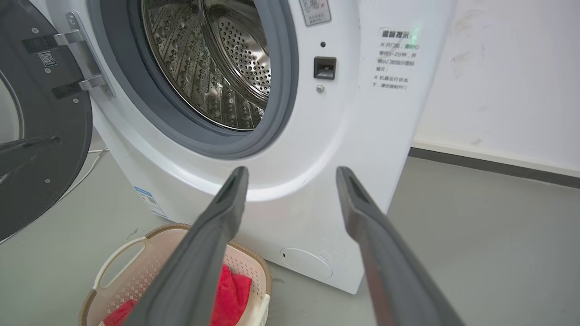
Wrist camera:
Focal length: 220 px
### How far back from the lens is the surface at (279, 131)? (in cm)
30.8 cm

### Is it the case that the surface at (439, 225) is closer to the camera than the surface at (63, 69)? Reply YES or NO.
NO

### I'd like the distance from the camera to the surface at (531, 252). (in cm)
52.8 cm

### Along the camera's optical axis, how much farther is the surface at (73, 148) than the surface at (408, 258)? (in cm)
32.7 cm

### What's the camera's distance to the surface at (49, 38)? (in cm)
31.6 cm

